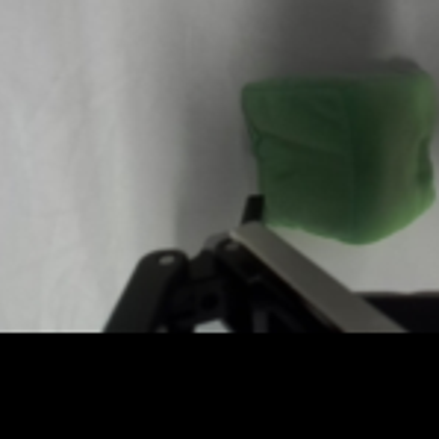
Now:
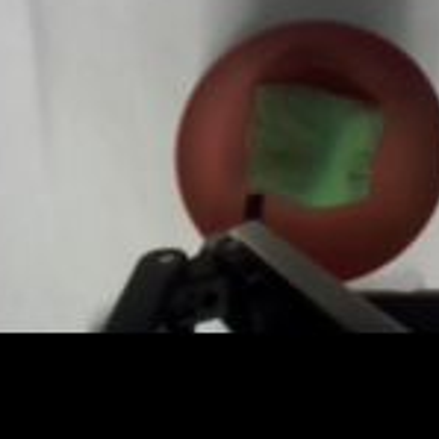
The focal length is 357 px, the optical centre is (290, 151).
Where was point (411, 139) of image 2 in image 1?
out of view
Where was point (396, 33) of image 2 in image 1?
out of view
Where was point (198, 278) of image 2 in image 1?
on the gripper
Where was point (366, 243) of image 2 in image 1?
out of view
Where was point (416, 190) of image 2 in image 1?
out of view
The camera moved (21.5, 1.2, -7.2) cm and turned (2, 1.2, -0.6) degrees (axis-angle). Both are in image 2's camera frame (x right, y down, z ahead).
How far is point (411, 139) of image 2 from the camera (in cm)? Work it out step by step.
In image 1: out of view, so can't triangulate
Estimated depth ≈ 24.9 cm
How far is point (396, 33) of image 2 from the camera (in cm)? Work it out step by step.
In image 1: out of view, so can't triangulate
Estimated depth ≈ 26.8 cm
